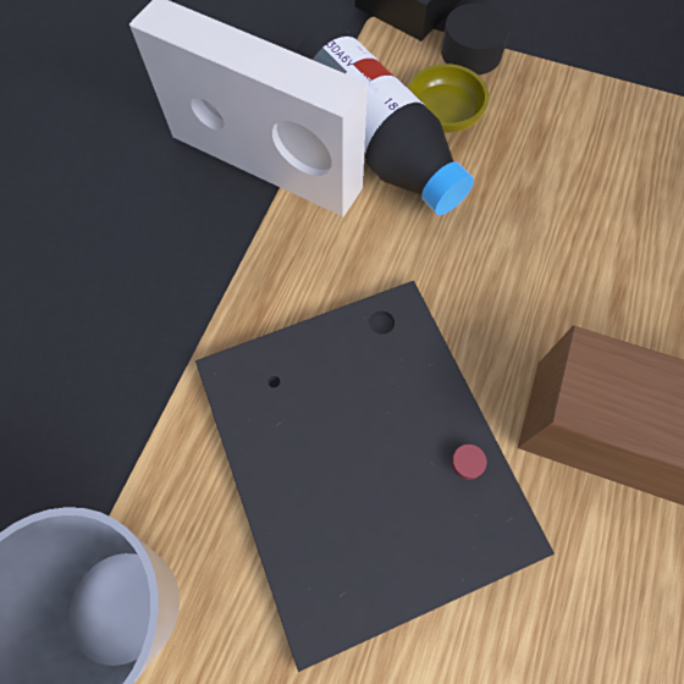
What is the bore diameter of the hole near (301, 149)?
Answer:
4.0cm.
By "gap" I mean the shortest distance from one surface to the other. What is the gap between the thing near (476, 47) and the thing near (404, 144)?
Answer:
6.2cm.
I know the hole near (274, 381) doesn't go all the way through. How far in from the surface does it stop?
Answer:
0.6cm.
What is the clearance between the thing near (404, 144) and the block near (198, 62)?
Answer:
0.4cm.
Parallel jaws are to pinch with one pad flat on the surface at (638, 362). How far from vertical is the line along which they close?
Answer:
0°.
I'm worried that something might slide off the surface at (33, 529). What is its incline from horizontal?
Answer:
79°.
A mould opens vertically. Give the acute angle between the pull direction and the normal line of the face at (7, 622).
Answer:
81°.
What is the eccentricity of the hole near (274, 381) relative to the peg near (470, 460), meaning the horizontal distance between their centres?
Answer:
11.4cm.
